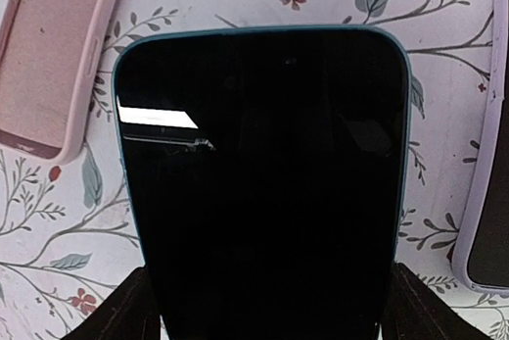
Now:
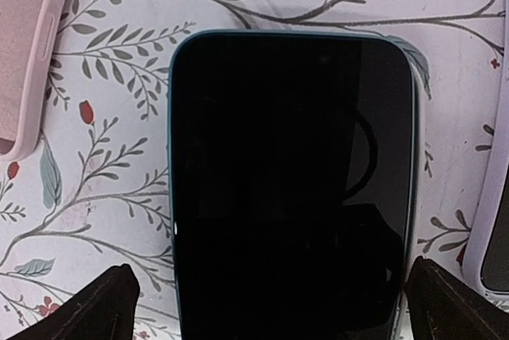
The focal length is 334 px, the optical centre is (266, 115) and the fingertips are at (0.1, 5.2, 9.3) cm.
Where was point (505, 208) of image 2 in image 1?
[488, 212]
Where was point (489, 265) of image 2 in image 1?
[476, 262]
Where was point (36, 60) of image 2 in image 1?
[83, 76]
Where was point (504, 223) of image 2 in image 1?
[488, 225]
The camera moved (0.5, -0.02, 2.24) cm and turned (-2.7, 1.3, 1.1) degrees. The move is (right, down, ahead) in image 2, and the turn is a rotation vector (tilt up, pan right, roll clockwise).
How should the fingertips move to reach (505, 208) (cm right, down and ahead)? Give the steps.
In image 1: (488, 212)
Lens distortion: too large to triangulate
Depth ≈ 9.4 cm
Right of the camera ≈ 8.4 cm
Down from the camera ≈ 3.3 cm
Offset = (right, down, depth) - fingertips = (8.4, 3.3, 9.4) - (0.1, 5.2, 9.3) = (8.3, -1.9, 0.1) cm
Between the fingers? no
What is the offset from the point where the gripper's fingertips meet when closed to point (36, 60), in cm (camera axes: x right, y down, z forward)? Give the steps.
In image 1: (83, 76)
Lens distortion: too large to triangulate
Depth ≈ 11.0 cm
Right of the camera ≈ -9.2 cm
Down from the camera ≈ -2.2 cm
Offset = (right, down, depth) - fingertips = (-9.2, -2.2, 11.0) - (0.1, 5.2, 9.3) = (-9.3, -7.4, 1.7) cm
Between the fingers? no
